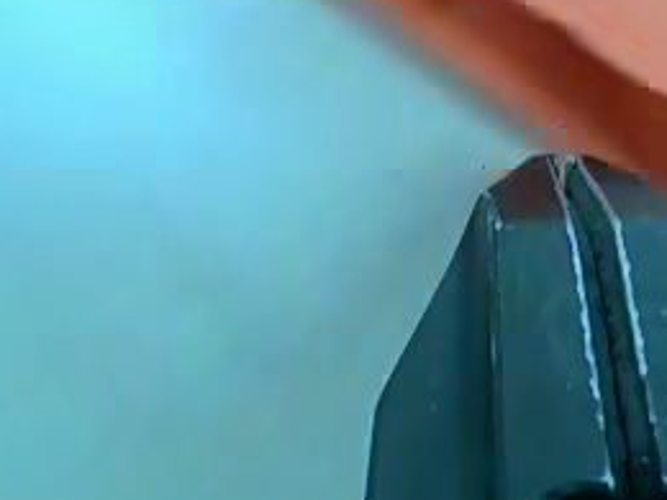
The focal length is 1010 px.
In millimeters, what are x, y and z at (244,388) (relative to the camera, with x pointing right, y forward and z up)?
(-8, 97, -12)

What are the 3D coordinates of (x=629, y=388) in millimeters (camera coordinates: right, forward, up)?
(18, 62, -9)

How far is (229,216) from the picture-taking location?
104mm

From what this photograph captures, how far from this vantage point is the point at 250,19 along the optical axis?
0.11 metres

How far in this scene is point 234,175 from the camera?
106 mm

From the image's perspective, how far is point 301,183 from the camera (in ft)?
0.35

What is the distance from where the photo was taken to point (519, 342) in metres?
0.06

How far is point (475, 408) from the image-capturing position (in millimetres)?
63

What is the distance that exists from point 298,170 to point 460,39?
0.080 ft

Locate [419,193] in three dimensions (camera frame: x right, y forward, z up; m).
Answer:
(0.009, 0.106, 0.006)

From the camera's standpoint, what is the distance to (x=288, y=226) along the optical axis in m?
0.10

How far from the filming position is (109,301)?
0.10 m

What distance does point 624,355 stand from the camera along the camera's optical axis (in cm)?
6.3

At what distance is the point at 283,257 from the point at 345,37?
0.088 ft
